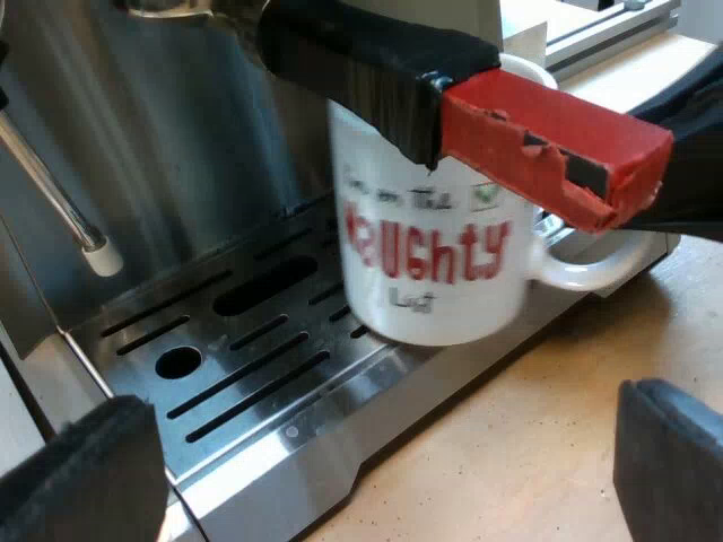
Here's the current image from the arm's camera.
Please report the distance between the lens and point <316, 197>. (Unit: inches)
14.9
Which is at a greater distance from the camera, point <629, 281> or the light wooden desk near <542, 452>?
point <629, 281>
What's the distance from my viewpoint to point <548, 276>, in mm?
291
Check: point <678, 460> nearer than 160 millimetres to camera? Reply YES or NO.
YES.
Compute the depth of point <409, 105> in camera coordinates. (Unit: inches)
6.2
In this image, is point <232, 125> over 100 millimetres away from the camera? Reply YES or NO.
YES.
